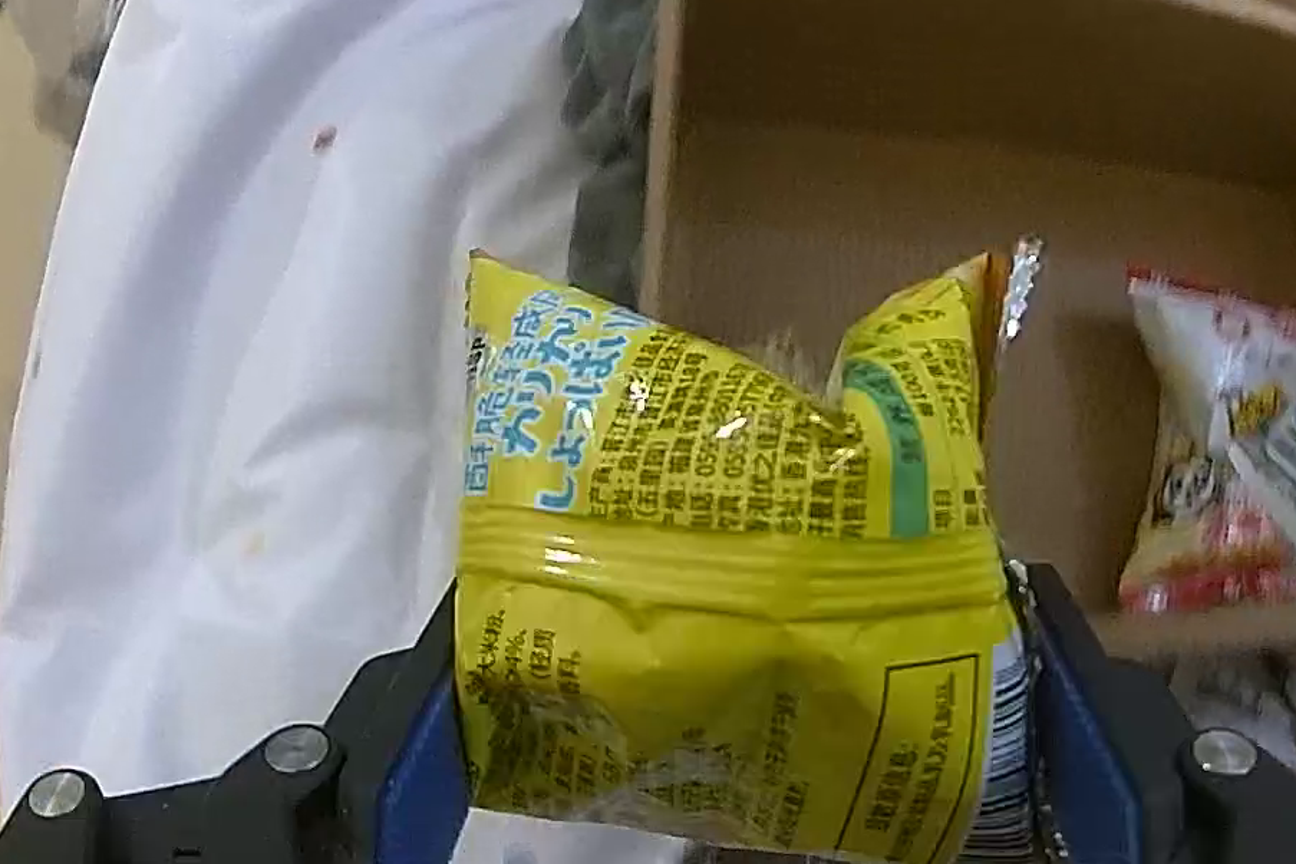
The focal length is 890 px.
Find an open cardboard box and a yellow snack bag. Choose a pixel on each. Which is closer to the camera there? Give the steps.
Open cardboard box: pixel (1041, 76), depth ≈ 27.6 cm
Yellow snack bag: pixel (739, 564), depth ≈ 8.3 cm
Compare the depths: 8.3 < 27.6
Closer: yellow snack bag
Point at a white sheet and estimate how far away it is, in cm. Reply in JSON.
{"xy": [294, 148], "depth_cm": 32.9}
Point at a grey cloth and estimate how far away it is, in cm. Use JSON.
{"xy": [610, 105], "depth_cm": 32.8}
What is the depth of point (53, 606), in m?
0.230
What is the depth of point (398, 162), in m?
0.331
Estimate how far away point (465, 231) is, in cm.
32.2
